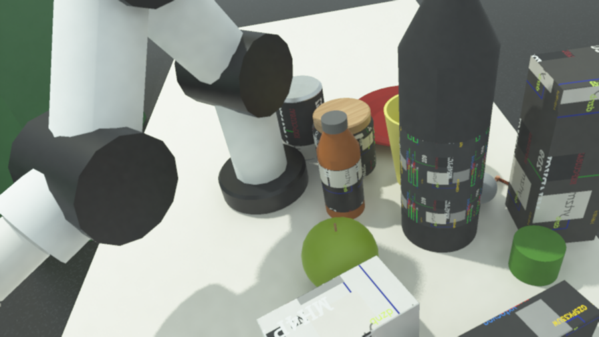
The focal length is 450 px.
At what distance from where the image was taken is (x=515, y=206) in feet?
1.710

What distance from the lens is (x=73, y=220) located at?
34.0 centimetres

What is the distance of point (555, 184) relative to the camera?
444 mm

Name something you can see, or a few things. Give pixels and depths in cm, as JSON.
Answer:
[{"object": "can", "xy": [301, 114], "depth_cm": 63.2}, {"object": "bottle", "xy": [340, 167], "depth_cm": 52.2}, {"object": "box", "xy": [558, 146], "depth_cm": 41.5}, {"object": "cylinder", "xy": [536, 255], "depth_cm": 44.4}]

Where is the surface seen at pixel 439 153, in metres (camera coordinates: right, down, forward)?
(0.133, -0.014, 0.427)

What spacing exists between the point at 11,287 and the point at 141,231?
4.08 inches

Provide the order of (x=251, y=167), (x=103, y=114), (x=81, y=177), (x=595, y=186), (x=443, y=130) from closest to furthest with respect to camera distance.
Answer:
(x=81, y=177) → (x=103, y=114) → (x=443, y=130) → (x=595, y=186) → (x=251, y=167)

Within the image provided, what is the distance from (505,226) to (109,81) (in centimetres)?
45.1

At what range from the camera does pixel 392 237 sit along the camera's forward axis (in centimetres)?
54.2

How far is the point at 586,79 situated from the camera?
0.384m

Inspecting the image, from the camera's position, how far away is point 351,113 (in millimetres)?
595

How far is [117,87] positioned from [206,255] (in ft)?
0.891

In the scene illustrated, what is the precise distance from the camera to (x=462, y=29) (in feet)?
1.193

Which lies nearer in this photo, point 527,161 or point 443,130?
point 443,130

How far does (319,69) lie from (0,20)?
39.81 inches

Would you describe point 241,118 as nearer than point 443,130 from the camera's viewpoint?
No

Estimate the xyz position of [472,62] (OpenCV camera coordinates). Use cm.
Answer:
(14.2, -8.7, 36.9)

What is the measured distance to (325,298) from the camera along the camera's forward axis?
0.400 m
